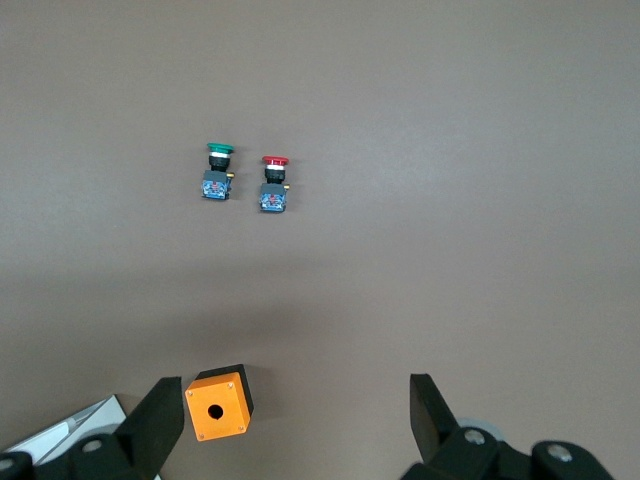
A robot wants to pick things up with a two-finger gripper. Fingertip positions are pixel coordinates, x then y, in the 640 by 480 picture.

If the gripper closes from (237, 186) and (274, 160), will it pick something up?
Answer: No

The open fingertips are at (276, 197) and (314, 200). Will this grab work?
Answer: No

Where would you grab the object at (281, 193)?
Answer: [[255, 195], [293, 198]]

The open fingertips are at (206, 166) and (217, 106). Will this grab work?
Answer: No

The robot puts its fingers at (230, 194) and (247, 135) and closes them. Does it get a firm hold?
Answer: No

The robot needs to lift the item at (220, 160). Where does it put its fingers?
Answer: [[202, 170], [242, 174]]

